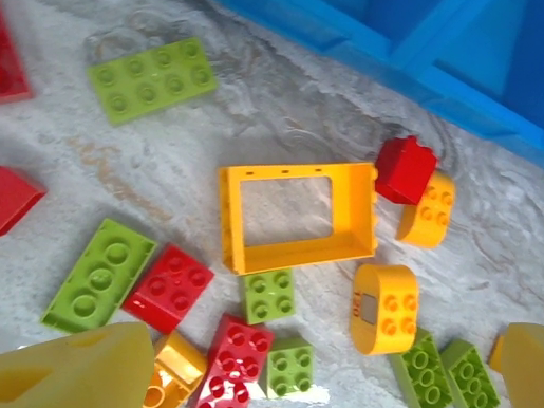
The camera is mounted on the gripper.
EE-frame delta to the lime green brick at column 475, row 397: right 12.4 cm, down 22.7 cm and forward 16.2 cm
